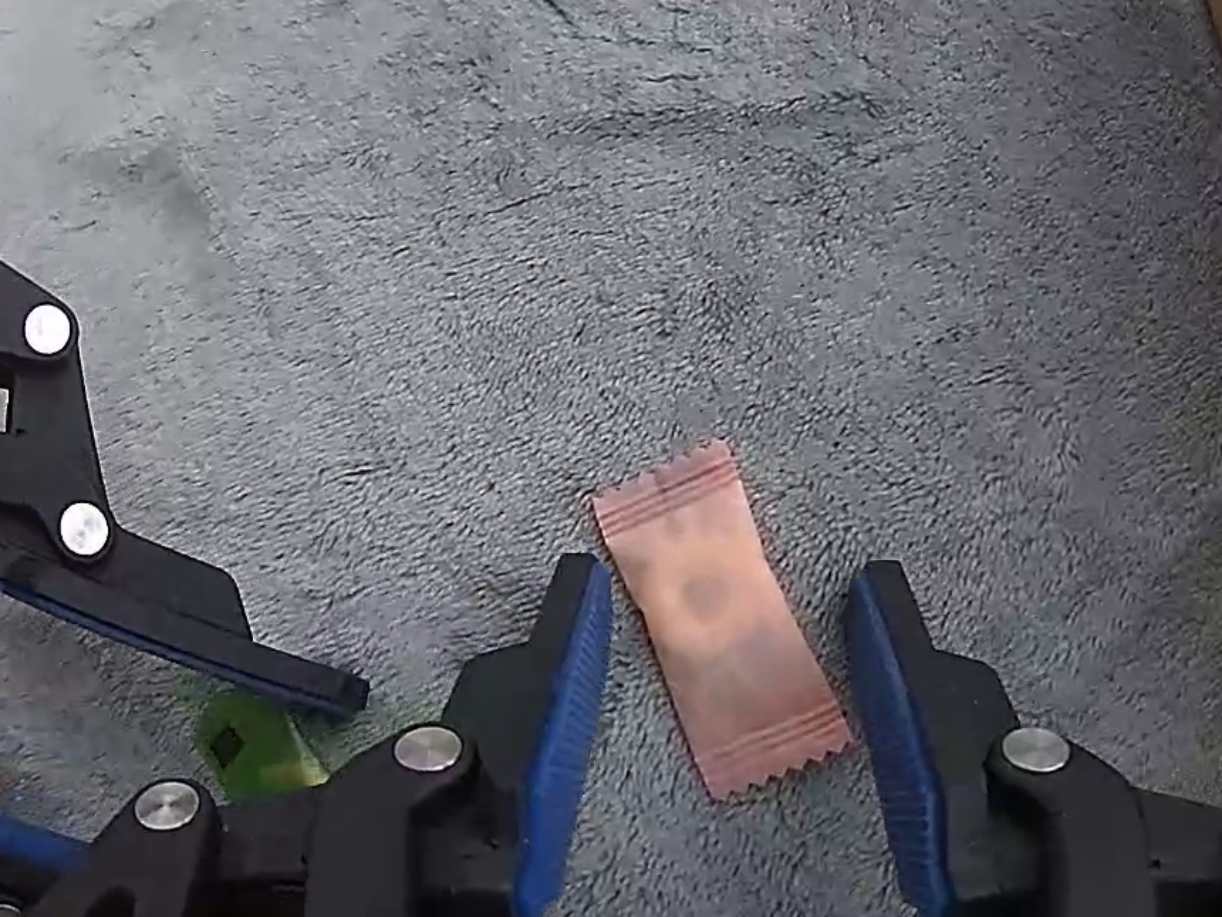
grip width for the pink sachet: 2.0 centimetres
